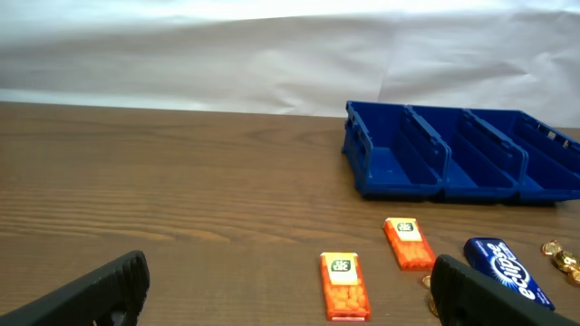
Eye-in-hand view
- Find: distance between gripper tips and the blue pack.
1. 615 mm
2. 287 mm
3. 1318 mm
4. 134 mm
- 2. 287 mm
